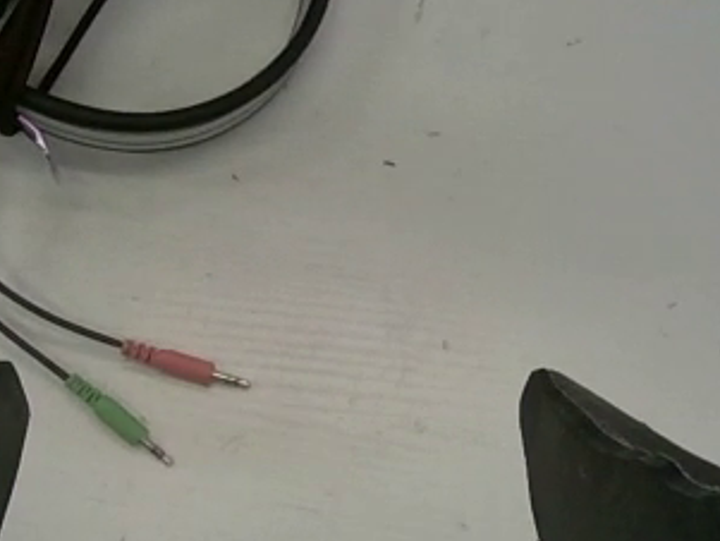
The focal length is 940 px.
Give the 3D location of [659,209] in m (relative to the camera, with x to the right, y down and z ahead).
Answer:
(0.117, -0.024, 0.373)

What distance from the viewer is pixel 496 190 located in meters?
0.369

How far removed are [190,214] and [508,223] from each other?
0.403 feet

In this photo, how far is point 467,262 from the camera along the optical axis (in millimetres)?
362

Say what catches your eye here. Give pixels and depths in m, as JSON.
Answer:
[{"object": "green plug", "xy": [106, 410], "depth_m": 0.335}, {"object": "pink plug", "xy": [171, 362], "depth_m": 0.341}]

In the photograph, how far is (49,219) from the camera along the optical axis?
35.3 centimetres

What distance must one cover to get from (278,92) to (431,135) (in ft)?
0.206

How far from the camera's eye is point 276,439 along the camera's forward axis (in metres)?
0.342

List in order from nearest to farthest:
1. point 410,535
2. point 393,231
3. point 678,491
point 678,491, point 410,535, point 393,231

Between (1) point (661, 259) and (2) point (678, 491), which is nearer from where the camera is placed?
(2) point (678, 491)

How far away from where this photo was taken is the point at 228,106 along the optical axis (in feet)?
1.137

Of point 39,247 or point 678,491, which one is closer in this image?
point 678,491

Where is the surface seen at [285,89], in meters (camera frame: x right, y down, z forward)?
(-0.030, -0.071, 0.372)

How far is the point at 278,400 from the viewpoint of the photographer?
345mm

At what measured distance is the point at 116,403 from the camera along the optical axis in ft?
1.115

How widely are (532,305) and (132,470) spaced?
0.529ft

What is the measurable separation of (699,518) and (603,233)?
290 mm

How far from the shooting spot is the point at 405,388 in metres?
0.350
